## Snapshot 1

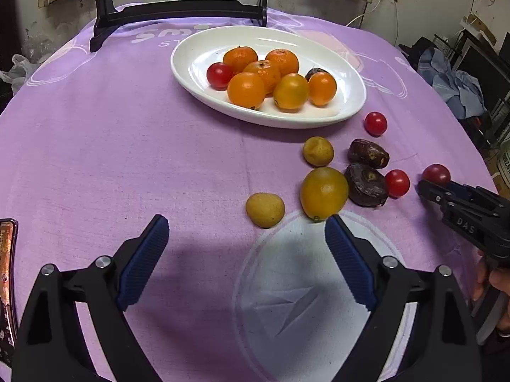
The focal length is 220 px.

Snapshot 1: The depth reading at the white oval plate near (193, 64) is 264 mm.
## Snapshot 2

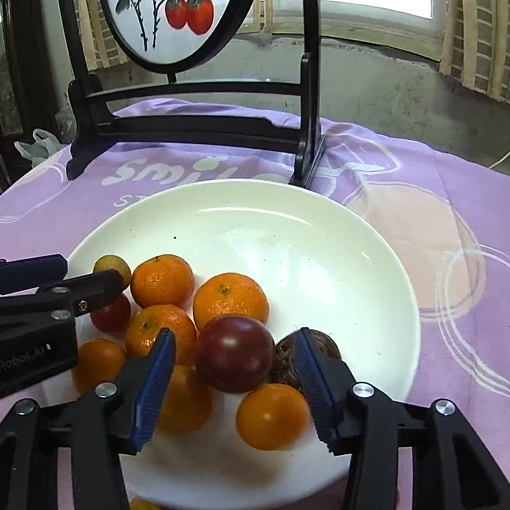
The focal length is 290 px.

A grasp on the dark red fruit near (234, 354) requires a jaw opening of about 36 mm.
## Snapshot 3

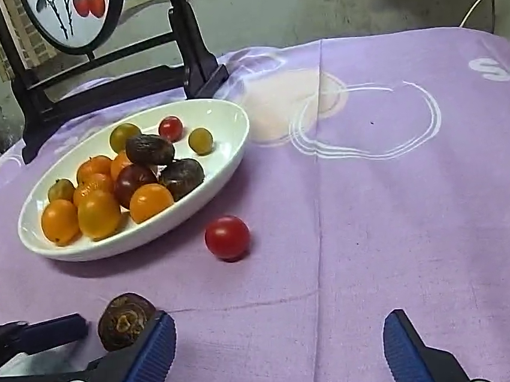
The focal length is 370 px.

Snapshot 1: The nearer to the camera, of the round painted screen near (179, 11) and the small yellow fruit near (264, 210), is the small yellow fruit.
